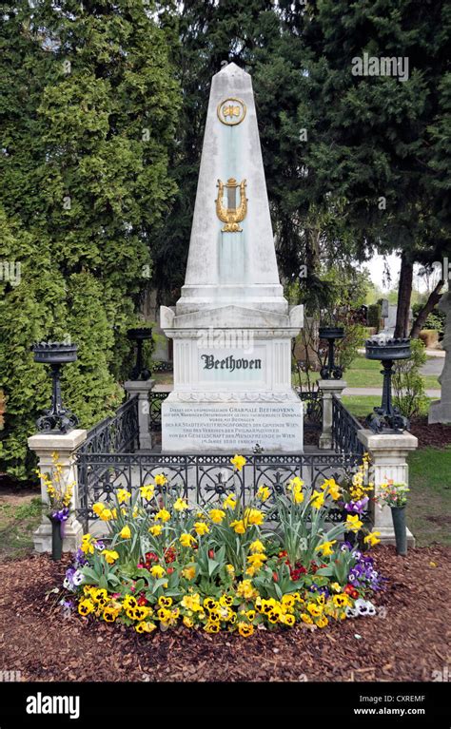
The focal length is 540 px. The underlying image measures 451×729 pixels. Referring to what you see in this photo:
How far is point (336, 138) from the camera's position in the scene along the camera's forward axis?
9.53 meters

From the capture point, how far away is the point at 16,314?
288 inches

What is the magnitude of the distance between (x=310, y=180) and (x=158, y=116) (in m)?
2.98

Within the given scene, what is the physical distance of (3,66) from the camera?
862 centimetres

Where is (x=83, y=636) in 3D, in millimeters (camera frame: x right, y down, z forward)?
(-932, 1782, 3559)

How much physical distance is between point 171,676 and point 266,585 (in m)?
0.82

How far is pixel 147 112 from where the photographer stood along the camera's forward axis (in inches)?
352

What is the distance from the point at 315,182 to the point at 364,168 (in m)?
0.94

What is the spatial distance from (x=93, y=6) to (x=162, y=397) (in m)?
6.50

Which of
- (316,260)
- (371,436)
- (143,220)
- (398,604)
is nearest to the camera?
(398,604)

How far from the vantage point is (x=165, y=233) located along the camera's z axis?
1111 centimetres

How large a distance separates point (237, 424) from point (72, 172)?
4.73 metres

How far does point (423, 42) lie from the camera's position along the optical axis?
329 inches

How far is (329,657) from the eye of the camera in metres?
3.28

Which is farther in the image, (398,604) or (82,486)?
(82,486)

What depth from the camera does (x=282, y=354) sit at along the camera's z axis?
23.1 ft

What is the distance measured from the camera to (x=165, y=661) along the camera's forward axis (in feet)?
10.8

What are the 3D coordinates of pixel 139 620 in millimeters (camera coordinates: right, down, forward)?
(-561, 1666, 3537)

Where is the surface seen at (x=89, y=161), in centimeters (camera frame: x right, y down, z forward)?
(-204, -306, 816)

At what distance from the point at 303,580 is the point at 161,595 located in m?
0.97

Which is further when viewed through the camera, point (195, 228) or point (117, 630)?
point (195, 228)

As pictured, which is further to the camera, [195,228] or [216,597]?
[195,228]

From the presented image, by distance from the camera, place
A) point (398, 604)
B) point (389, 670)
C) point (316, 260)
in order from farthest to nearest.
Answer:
point (316, 260) > point (398, 604) > point (389, 670)
